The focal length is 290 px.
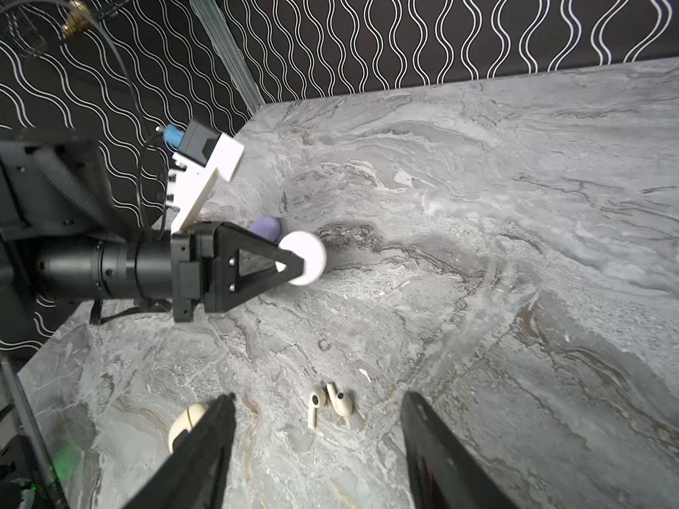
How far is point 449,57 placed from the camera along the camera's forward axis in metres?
0.503

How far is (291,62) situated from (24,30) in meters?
0.460

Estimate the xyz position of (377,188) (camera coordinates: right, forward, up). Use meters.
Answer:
(0.050, 0.400, 0.086)

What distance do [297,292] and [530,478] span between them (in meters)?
0.245

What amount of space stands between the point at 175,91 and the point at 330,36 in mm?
357

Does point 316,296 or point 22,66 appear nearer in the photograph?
point 316,296

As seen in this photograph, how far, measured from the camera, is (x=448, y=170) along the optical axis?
0.377 metres

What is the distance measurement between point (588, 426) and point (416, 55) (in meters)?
0.548

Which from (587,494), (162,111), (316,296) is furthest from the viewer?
(162,111)

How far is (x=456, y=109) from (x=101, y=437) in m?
0.620

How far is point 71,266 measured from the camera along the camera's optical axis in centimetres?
19.7

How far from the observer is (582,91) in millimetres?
383

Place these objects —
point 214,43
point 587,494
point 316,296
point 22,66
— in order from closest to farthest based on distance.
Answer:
point 587,494
point 316,296
point 22,66
point 214,43

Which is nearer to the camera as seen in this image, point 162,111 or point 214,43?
point 162,111

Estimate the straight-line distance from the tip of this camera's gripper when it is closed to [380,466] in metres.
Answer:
0.167

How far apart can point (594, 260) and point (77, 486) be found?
54.4cm

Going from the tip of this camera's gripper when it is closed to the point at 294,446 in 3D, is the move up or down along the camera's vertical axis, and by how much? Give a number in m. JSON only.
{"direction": "down", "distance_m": 0.107}

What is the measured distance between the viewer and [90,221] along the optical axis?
0.194m

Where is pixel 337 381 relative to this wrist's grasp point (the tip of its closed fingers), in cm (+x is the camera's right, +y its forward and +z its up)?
(0.5, 17.3, -6.2)

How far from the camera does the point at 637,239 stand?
26.1 cm

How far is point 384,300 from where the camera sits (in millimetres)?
299

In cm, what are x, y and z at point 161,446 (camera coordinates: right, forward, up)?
(-18.3, 28.2, -18.4)

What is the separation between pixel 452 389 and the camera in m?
0.238

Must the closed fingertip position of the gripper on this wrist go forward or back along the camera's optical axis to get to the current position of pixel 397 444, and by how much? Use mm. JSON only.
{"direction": "forward", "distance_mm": 132}

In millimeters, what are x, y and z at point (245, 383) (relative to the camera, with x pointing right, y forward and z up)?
(-99, 293, -126)

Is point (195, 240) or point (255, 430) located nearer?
point (195, 240)

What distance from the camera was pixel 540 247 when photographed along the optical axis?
0.925 ft
